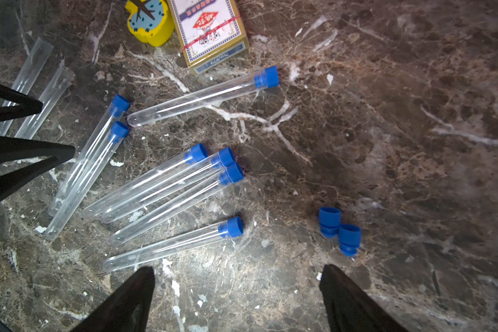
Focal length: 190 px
Prompt: How far is the yellow tree block laterally from where the fingertips are? Report lengths in millimetres. Return JSON. Positive means right.
Response: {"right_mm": -88}

Prompt: Work out how far left or right the blue stopper @ [328, 214] is from the claw. Report lengths in millimetres. Return JSON. Count right as positive.
Response: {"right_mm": 73}

Prompt: Compute the up-down displacement of the yellow tree block from the gripper's pointing axis in the tool frame. Report lengths in millimetres. Return JSON. Count down as positive.
Response: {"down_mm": -123}

Prompt: Depth estimate for the blue stopper @ [328, 214], please. Report lengths in millimetres. Return JSON.
Response: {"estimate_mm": 149}

Prompt: Give the depth of the yellow tree block relative to the camera. Report lengths in millimetres. Return JSON.
Response: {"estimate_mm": 196}

